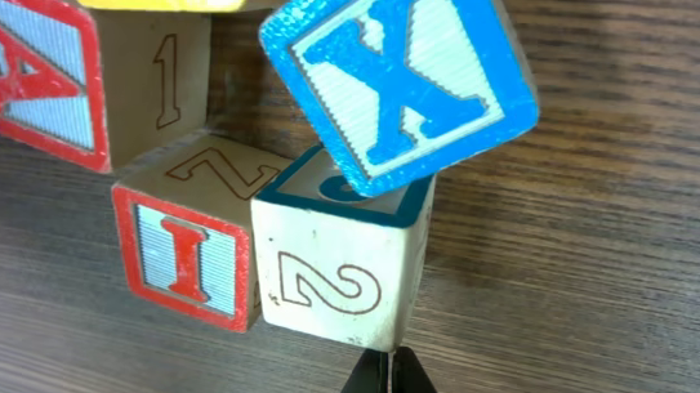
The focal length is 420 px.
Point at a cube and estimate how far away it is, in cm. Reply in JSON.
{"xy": [182, 200], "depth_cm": 7.9}
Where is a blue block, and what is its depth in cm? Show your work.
Pixel: (397, 57)
Edge pixels: (304, 108), (505, 19)
Apparent size = √((505 - 304)² + (108 - 19)²) = 220 px
Actual size ≈ 3.0 cm
Distance from the camera = focal length · actual size / apparent size = 420 · 3.0 / 220 = 5.7 cm
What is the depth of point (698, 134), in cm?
7.8
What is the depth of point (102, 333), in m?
0.161
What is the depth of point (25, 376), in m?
0.196
